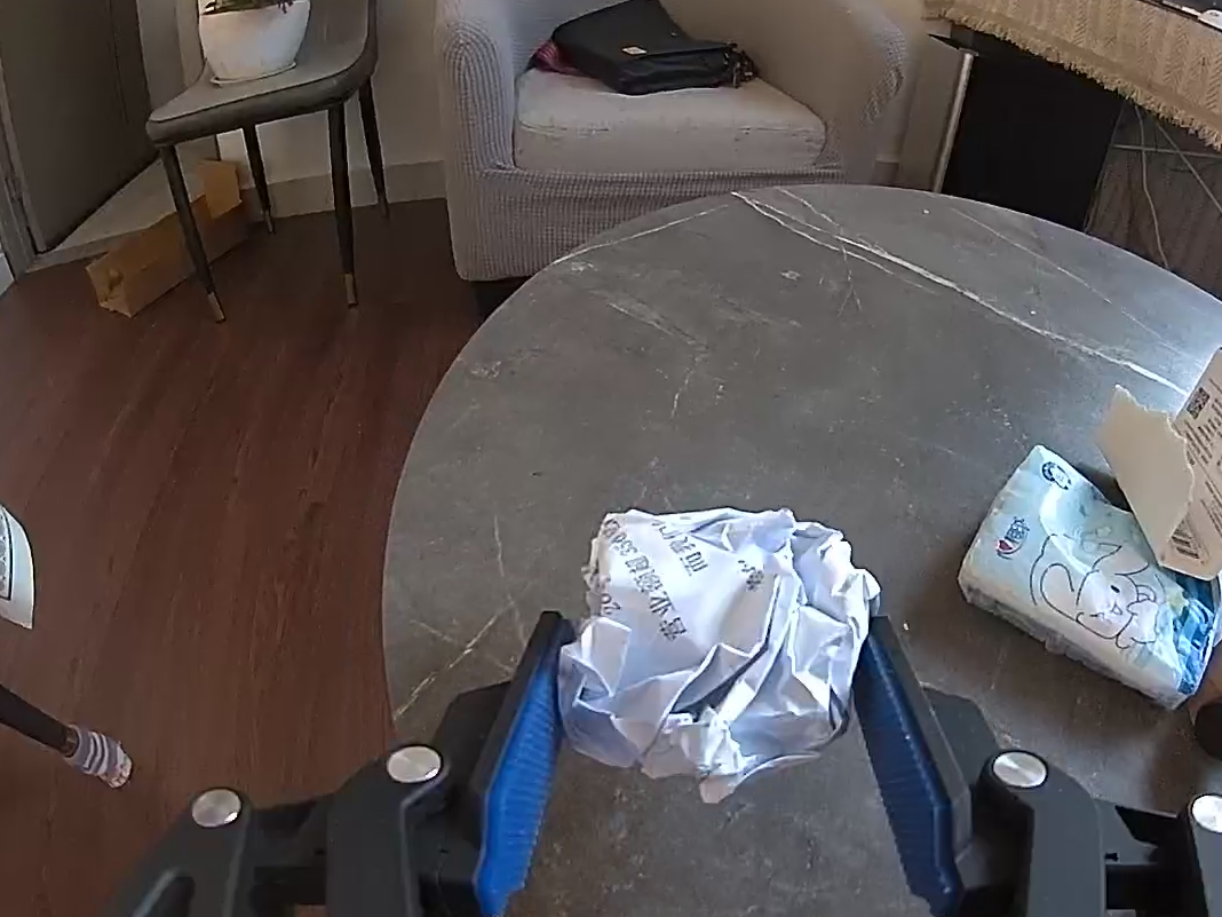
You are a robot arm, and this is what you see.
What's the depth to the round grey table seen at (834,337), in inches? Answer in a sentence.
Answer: The camera sees the round grey table seen at (834,337) at a depth of 10.5 in.
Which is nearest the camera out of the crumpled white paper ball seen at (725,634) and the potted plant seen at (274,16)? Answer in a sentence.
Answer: Of the crumpled white paper ball seen at (725,634) and the potted plant seen at (274,16), the shallower in depth is the crumpled white paper ball.
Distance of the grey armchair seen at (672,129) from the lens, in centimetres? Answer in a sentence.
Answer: The distance between the lens and the grey armchair seen at (672,129) is 95.0 cm.
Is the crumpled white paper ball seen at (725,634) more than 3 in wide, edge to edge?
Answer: no
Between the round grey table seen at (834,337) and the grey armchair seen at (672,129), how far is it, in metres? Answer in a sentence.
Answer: Measured in 3D, the distance from the grey armchair seen at (672,129) to the round grey table seen at (834,337) is 0.811 m.
